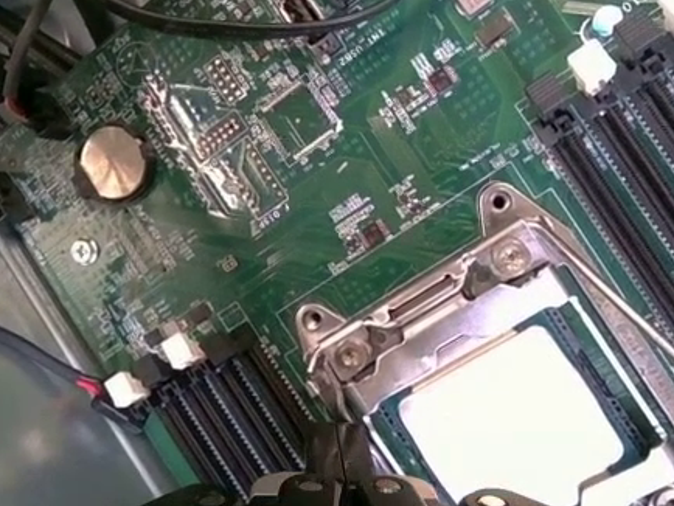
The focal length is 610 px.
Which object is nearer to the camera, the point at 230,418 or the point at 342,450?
the point at 342,450

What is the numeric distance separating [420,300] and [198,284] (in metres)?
0.062

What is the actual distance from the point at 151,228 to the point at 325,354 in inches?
2.38

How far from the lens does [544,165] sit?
0.151 m

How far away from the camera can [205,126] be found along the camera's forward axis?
165mm

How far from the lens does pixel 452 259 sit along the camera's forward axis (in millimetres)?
153

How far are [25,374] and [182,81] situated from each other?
8.8 cm

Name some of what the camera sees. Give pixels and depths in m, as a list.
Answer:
- socket (521,377): 0.149 m

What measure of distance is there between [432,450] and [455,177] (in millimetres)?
69

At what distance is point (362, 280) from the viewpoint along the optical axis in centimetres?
16.1

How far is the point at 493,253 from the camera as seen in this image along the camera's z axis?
0.149 m

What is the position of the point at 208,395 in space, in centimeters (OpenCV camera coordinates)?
(-3.6, 4.0, 16.7)

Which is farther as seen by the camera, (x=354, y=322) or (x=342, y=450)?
(x=354, y=322)

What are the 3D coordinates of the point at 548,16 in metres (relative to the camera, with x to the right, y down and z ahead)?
(0.049, -0.055, 0.148)

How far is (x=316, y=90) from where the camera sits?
0.521 feet

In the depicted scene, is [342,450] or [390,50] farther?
[390,50]

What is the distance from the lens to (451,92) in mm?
153

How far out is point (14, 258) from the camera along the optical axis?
0.172 m
